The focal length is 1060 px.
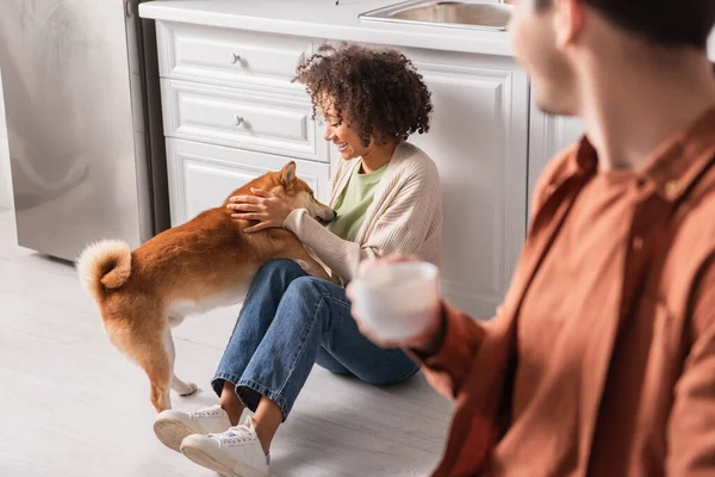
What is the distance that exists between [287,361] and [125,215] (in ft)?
4.08

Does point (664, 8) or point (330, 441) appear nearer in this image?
point (664, 8)

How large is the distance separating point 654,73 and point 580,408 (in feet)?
0.96

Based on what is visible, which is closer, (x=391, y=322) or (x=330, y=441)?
(x=391, y=322)

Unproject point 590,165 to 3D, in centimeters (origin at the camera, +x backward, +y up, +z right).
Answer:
(-102, 7, 22)

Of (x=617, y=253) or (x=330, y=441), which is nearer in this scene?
(x=617, y=253)

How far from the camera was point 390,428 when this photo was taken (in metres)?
2.39

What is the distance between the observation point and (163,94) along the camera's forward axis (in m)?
3.14

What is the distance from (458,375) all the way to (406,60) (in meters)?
1.53

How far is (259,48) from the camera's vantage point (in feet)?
9.56

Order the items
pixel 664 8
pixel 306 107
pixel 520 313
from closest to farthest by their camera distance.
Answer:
pixel 664 8 → pixel 520 313 → pixel 306 107

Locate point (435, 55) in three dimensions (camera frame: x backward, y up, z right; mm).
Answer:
(-2619, 450, 192)

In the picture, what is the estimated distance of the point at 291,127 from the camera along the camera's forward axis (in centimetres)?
292

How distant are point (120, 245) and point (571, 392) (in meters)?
1.49

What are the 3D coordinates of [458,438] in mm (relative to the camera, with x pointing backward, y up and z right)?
(-1058, -198, 100)

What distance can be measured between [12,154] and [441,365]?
2660 millimetres

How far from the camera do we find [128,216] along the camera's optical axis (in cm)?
326

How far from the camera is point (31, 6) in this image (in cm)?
314

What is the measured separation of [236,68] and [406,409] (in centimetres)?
111

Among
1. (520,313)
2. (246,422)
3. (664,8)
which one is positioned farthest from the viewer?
(246,422)

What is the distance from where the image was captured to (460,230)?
8.97 feet

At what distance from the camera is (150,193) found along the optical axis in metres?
3.26

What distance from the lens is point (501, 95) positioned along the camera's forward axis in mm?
2572
